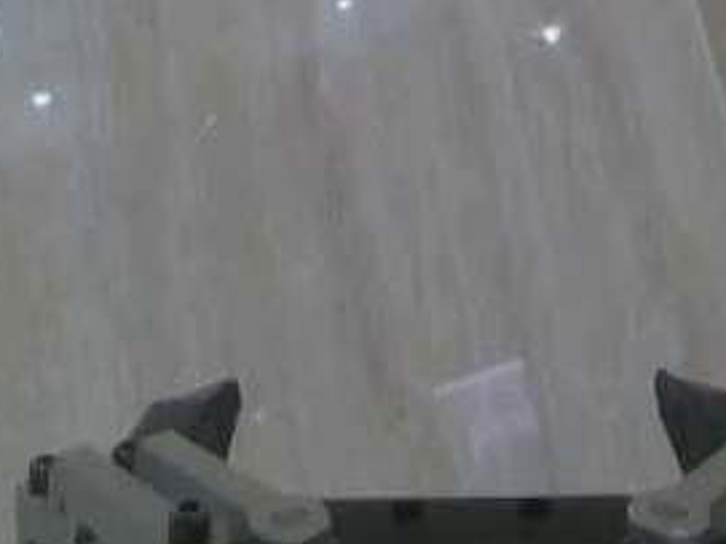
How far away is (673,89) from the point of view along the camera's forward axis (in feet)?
2.13

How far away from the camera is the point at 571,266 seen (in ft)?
2.08

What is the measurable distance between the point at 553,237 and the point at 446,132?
10.3 cm

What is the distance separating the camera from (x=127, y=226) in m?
0.68

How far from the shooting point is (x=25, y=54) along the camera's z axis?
71.3cm

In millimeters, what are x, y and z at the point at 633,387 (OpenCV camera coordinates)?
(194, 61, 612)

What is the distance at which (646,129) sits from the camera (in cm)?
64.8

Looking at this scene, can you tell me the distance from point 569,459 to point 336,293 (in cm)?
19.1

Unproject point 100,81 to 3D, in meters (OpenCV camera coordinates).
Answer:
(-0.210, -0.116, 0.703)

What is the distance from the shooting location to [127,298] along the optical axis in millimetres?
669

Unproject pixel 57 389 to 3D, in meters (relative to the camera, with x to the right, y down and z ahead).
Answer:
(-0.223, 0.063, 0.661)

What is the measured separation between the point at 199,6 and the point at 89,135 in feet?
0.38

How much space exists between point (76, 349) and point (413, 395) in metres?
0.25

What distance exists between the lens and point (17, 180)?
2.280 feet

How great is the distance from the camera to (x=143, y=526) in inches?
5.34

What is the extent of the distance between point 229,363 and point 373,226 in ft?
0.43

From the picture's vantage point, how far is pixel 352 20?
0.69 m

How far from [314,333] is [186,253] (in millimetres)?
111
